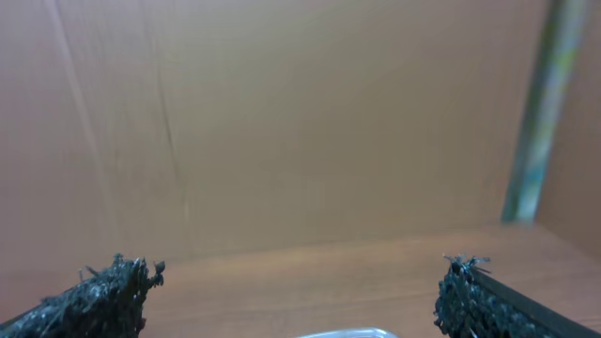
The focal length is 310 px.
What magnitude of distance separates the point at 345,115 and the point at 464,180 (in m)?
0.286

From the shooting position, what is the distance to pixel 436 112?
559 millimetres

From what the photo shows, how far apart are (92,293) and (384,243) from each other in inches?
23.89

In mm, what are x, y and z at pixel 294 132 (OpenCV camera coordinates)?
(-6, -63, 556)

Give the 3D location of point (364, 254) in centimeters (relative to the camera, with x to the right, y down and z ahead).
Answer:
(13.1, 17.1, 59.3)

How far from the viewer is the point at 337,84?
20.89 inches

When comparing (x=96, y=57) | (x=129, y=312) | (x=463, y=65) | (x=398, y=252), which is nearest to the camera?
(x=129, y=312)

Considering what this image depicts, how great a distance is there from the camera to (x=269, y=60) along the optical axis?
51.0cm

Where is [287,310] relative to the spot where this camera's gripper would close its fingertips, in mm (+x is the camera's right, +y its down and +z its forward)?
(-16, 191, 385)

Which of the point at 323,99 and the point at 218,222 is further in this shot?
the point at 218,222

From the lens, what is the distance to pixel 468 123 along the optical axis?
57.0 centimetres

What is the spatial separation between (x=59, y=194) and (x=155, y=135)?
0.711 feet

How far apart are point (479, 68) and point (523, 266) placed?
35.6 centimetres

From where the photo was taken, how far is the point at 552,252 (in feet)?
1.813

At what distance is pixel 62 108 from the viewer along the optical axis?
20.10 inches

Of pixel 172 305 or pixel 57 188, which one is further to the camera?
pixel 57 188

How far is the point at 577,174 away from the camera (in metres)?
0.557

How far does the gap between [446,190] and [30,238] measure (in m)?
0.824

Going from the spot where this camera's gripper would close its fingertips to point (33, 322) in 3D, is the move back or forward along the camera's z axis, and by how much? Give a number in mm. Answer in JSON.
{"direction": "back", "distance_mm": 37}

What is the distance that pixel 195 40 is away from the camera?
0.491m

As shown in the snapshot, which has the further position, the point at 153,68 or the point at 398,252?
the point at 398,252

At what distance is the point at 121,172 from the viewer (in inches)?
21.86

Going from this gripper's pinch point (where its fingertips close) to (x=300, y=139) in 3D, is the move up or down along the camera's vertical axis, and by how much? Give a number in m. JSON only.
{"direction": "up", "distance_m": 0.086}

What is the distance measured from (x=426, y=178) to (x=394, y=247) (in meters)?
0.151

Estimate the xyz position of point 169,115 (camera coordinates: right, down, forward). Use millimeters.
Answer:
(-225, -90, 531)

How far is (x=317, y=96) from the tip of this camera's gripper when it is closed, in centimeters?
47.0

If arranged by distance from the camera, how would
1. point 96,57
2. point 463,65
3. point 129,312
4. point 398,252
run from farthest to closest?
point 398,252 → point 463,65 → point 96,57 → point 129,312
